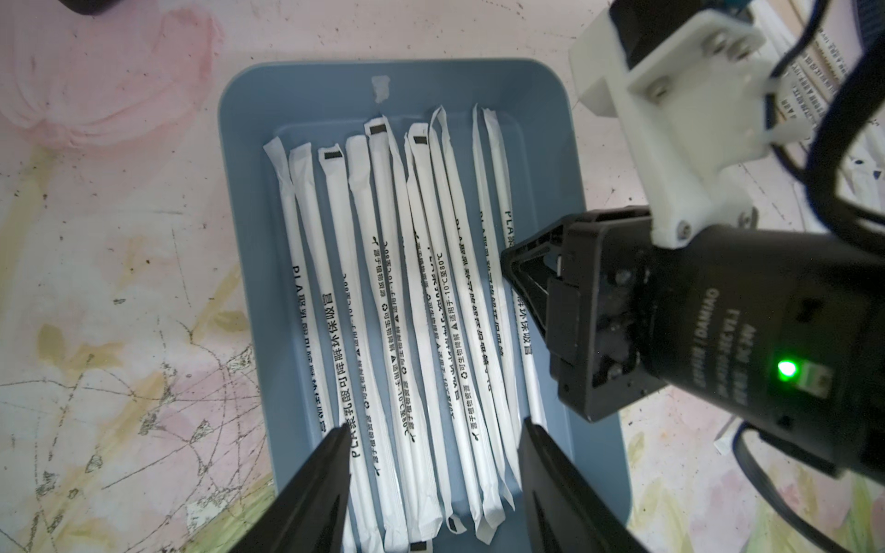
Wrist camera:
Question: what's the side-to-side gap from the fingers to the shallow blue-grey plastic storage box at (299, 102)
Reply in plain English.
Answer: Taken left-right from the claw, the shallow blue-grey plastic storage box is located 0.075 meters to the left.

Question: State the up/down offset of the shallow blue-grey plastic storage box from the gripper's pointing line in the end effector's frame. Reply in plain English.
Answer: To line the gripper up with the shallow blue-grey plastic storage box in its own frame, it must move 0.089 meters up.

Question: gripper pushed 0.21 meters where it points... still short of the shallow blue-grey plastic storage box?
Answer: no

